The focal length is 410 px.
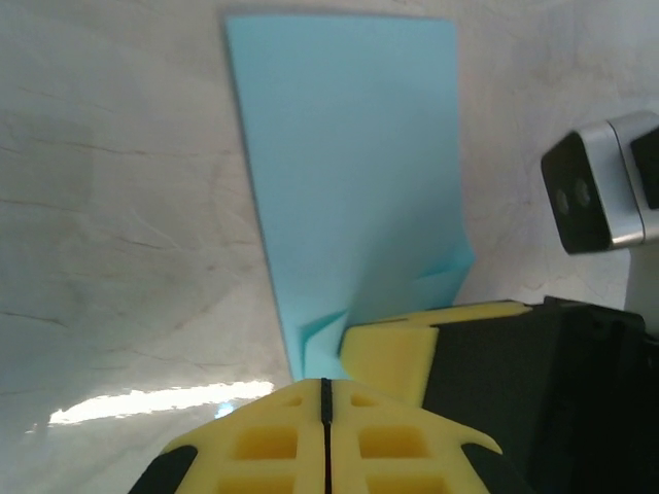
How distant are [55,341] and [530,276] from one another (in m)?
0.223

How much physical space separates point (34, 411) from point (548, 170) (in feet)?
0.592

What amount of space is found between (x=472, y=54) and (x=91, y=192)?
0.152 metres

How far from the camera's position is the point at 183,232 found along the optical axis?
0.109 metres

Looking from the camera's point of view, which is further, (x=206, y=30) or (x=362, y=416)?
(x=206, y=30)

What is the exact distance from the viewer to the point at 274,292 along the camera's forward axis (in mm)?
129

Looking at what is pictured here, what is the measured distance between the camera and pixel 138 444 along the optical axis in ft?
0.364

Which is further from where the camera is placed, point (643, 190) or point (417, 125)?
point (417, 125)

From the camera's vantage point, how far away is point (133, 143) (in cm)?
9.8

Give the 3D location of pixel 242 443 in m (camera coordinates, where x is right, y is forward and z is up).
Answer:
(-0.014, 0.069, -0.033)

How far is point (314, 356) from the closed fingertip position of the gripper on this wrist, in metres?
0.051

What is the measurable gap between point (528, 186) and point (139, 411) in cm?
20.1

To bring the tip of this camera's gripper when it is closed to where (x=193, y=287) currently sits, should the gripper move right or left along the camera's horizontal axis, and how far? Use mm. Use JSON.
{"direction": "left", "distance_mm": 37}

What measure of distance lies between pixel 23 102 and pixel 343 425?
0.302 feet

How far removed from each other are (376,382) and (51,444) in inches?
3.56

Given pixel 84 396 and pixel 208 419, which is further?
pixel 208 419

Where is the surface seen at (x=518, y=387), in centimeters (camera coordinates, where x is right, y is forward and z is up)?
(5.5, 11.4, -4.0)

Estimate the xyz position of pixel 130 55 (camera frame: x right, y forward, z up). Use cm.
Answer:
(-4.6, 9.5, 4.6)

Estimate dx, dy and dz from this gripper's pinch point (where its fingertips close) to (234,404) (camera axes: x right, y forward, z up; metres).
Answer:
(-0.029, 0.034, -0.014)

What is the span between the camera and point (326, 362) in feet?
0.482

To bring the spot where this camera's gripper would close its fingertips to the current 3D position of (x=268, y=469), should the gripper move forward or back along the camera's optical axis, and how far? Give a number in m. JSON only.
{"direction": "back", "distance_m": 0.036}

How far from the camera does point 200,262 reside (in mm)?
113

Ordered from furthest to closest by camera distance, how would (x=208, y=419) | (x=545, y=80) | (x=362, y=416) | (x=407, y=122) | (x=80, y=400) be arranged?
(x=545, y=80), (x=407, y=122), (x=208, y=419), (x=80, y=400), (x=362, y=416)

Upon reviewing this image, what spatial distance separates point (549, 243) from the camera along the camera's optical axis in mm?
232

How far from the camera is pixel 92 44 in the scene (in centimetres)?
9.0

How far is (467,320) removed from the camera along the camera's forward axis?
0.392 feet

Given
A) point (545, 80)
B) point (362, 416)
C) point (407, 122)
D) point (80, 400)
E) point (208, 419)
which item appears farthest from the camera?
point (545, 80)
